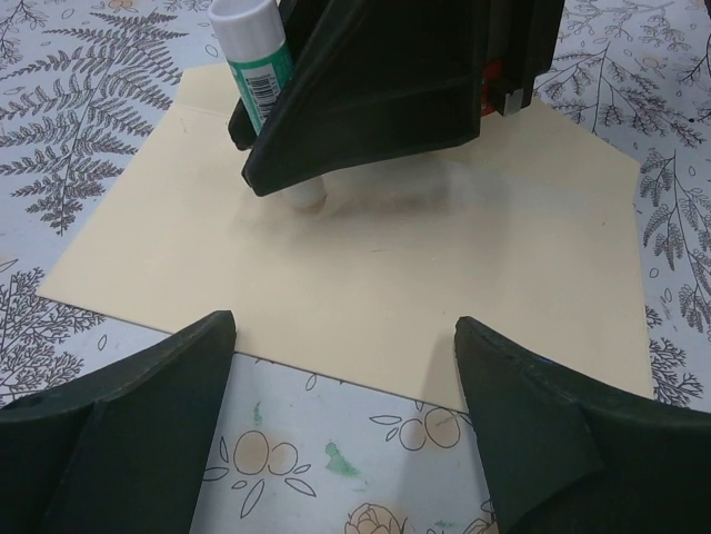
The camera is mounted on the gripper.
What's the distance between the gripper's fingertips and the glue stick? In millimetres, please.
94
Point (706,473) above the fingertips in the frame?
no
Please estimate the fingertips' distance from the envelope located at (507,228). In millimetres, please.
84
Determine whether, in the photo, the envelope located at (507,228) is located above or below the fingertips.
above
